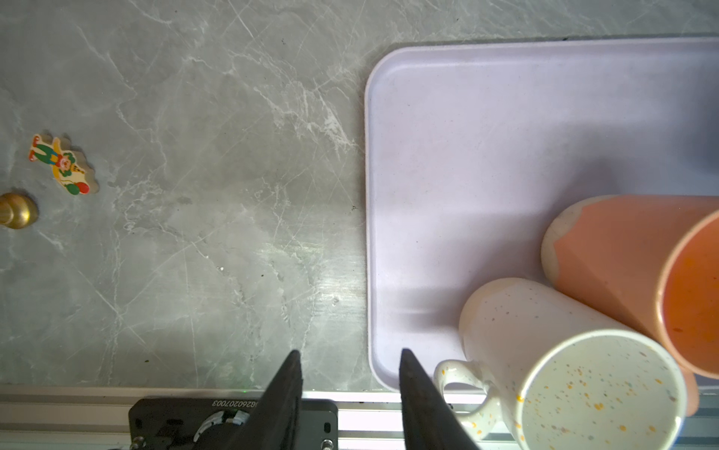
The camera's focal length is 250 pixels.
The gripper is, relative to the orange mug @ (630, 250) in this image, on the left.
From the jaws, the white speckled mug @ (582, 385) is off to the right as seen in the photo.
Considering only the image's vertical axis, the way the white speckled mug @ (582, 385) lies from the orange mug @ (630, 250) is down.
